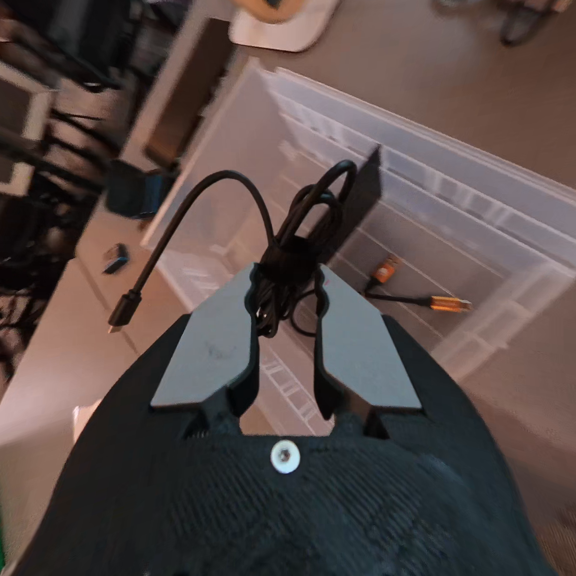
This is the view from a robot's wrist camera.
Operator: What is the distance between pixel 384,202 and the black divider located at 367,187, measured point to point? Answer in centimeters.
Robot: 4.8
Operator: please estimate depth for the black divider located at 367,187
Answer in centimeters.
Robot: 21.5
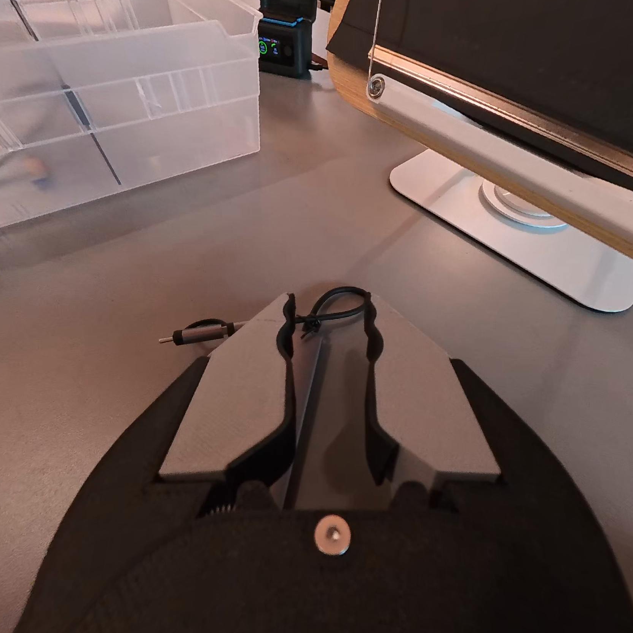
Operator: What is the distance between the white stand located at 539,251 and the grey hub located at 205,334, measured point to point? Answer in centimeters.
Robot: 26.4
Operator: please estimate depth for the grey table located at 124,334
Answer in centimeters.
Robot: 19.8
